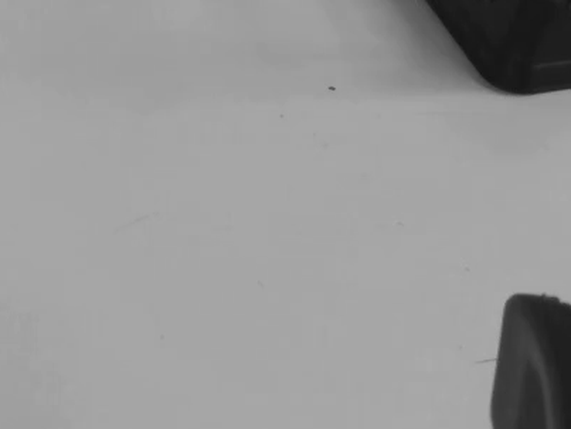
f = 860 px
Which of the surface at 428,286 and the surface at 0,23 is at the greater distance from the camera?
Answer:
the surface at 0,23
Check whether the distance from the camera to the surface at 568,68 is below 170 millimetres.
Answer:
no
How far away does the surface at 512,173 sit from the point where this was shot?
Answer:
approx. 342 millimetres
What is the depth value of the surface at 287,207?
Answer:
approx. 327 millimetres
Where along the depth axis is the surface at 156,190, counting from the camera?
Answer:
approx. 333 millimetres
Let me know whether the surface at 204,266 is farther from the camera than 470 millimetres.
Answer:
no
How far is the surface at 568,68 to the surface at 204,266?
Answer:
approx. 187 millimetres
